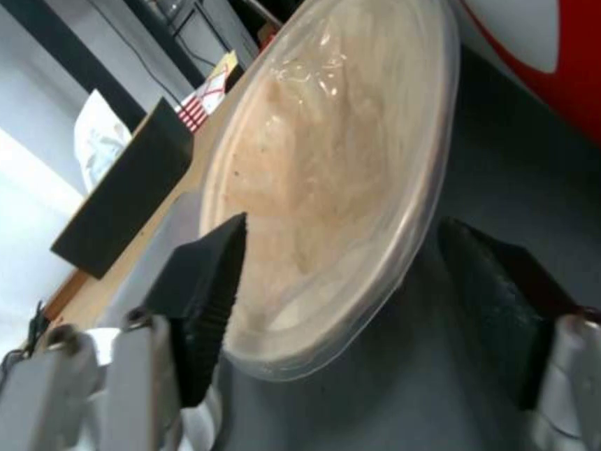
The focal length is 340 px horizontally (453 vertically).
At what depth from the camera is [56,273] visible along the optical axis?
64.5 centimetres

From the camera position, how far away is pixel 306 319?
11.4cm

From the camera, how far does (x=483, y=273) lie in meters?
0.109

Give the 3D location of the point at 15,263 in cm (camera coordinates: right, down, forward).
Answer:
(-50.1, 5.1, 61.7)

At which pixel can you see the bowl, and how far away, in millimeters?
(334, 144), 221 millimeters

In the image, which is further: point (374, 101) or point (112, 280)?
point (112, 280)

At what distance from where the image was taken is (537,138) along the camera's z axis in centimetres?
15.6

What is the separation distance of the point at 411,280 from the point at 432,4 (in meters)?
0.097

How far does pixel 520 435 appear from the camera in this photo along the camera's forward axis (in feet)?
0.366

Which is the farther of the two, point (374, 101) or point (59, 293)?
point (59, 293)

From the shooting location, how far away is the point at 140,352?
0.267 feet

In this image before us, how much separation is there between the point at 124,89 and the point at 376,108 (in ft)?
2.209

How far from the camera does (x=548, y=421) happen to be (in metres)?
0.086

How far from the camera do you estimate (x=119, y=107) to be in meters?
0.709

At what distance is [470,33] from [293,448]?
7.16 inches

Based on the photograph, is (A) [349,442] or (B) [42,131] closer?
(A) [349,442]

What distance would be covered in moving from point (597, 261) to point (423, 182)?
0.072 meters

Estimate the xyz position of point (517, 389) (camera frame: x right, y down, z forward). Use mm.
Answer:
(62, 35, 93)
